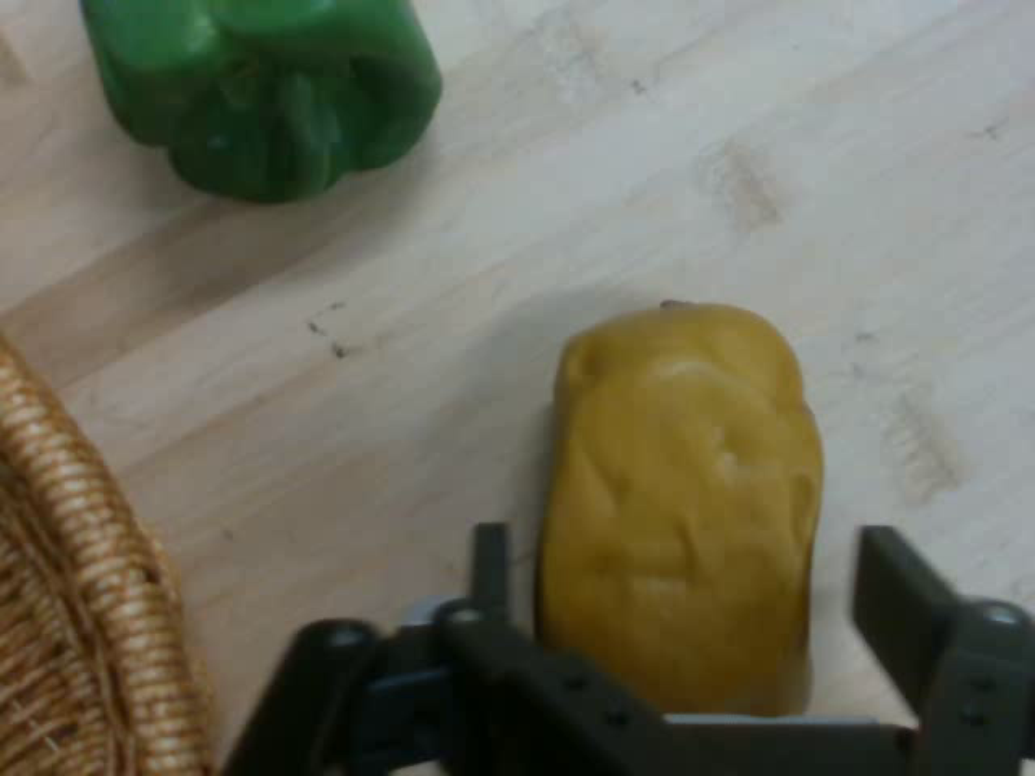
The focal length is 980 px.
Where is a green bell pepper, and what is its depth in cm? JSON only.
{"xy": [259, 91], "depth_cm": 18.7}
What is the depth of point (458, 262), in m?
0.23
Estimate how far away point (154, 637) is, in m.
0.17
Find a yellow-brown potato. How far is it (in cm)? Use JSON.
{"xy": [683, 503], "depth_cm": 17.4}
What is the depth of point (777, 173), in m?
0.23
